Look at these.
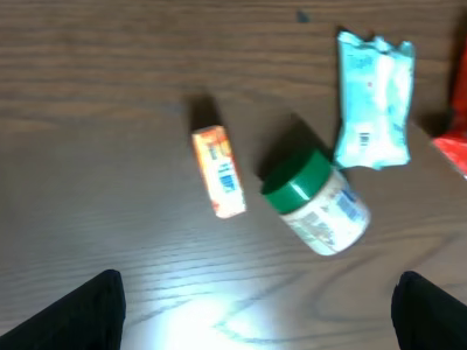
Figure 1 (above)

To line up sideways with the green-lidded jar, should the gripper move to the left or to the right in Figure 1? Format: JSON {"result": "right"}
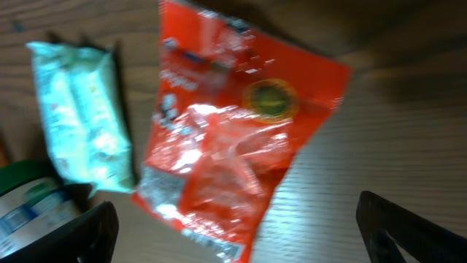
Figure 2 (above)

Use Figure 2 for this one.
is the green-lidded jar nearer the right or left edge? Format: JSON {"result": "left"}
